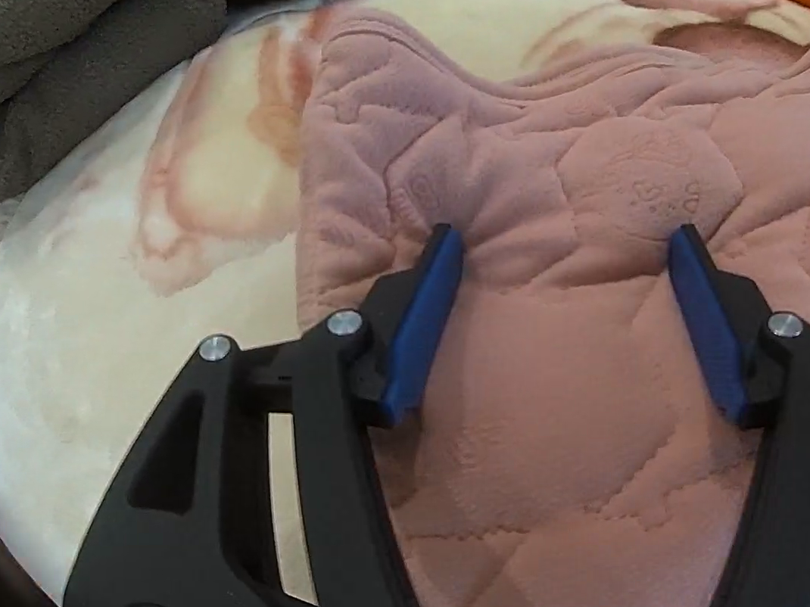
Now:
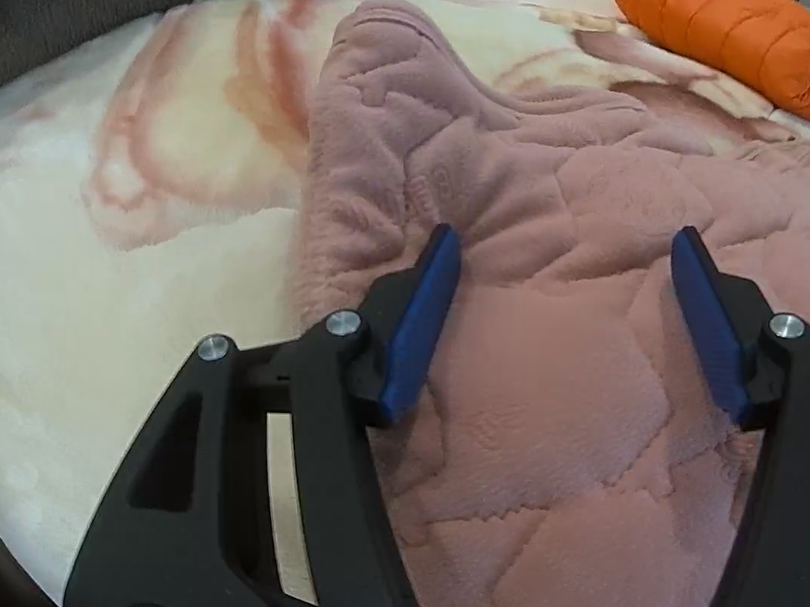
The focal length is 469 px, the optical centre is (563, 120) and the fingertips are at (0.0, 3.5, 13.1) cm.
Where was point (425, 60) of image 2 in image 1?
[398, 66]
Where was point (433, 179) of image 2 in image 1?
[413, 190]
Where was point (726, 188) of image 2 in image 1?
[776, 147]
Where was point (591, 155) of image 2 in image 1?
[601, 135]
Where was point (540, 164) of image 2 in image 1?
[539, 156]
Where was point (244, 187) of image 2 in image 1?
[269, 215]
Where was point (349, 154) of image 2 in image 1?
[329, 173]
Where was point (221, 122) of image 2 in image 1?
[246, 156]
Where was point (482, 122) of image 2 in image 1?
[473, 119]
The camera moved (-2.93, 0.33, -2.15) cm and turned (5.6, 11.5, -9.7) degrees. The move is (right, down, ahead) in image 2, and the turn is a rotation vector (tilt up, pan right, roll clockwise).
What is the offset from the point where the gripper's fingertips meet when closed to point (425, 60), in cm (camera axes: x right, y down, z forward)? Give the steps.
Same point in image 1: (398, 66)
Lens distortion: small
With the camera's turn undone = (398, 66) rotated by (-5.6, -11.5, 9.7) degrees = (294, 71)
Shift in x = 294 − 425 = -131 px
Pixels from centre = 294 − 563 = -269 px
Depth = (focal length × move right − pixels from centre × move ahead) ÷ shift = (469 × (-2.93) − (-269) × (-2.15)) ÷ (-131) = (-1374.17 − 578.35) ÷ (-131) = -1952.52 ÷ (-131) = 14.9 cm
Right of the camera = (x − centre x) × depth ÷ focal length = (425 − 563) × 14.9 ÷ 469 = -4.4 cm
Down from the camera = (y − centre y) × depth ÷ focal length = (60 − 120) × 14.9 ÷ 469 = -1.9 cm
From the fingertips = (right, down, depth) − fingertips = (-4.4, -1.9, 14.9) − (0.0, 3.5, 13.1) = (-4.4, -5.4, 1.8) cm
Would closing now pinch that exact spot? no
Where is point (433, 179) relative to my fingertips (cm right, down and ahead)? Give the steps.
Same point in image 1: (413, 190)
Lens distortion: small
With the camera's turn undone = (413, 190) rotated by (-5.6, -11.5, 9.7) degrees = (282, 209)
Shift in x = 282 − 433 = -151 px
Pixels from centre = 282 − 563 = -281 px
Depth = (focal length × move right − pixels from centre × move ahead) ÷ shift = (469 × (-2.93) − (-281) × (-2.15)) ÷ (-151) = (-1374.17 − 604.15) ÷ (-151) = -1978.32 ÷ (-151) = 13.1 cm
Right of the camera = (x − centre x) × depth ÷ focal length = (433 − 563) × 13.1 ÷ 469 = -3.6 cm
Down from the camera = (y − centre y) × depth ÷ focal length = (179 − 120) × 13.1 ÷ 469 = 1.6 cm
From the fingertips = (right, down, depth) − fingertips = (-3.6, 1.6, 13.1) − (0.0, 3.5, 13.1) = (-3.6, -1.9, 0.0) cm
Would closing now pinch that exact spot? maybe
